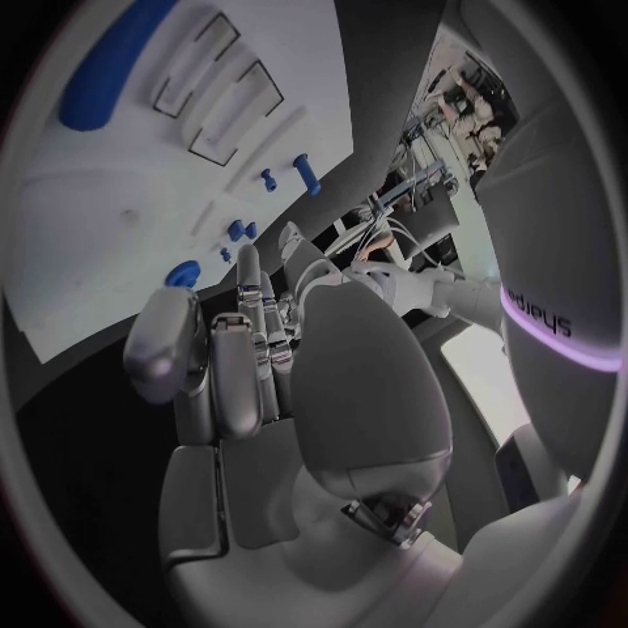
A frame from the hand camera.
The depth of the spot at (x=306, y=138) is 0.169 m.
In the real scene, the spot at (x=446, y=223) and the spot at (x=306, y=138) are separated by 1.470 m, point to point.
In this photo, of the spot at (x=432, y=220) and the spot at (x=255, y=157), the one closer to the camera is the spot at (x=255, y=157).
In this photo, of the spot at (x=300, y=136) and the spot at (x=237, y=198), the more distant one is the spot at (x=237, y=198).
Measured from the camera, the spot at (x=196, y=194) is 0.143 m away.
Measured in 3D, the distance from the spot at (x=432, y=220) to the spot at (x=196, y=194) is 1.556 m.
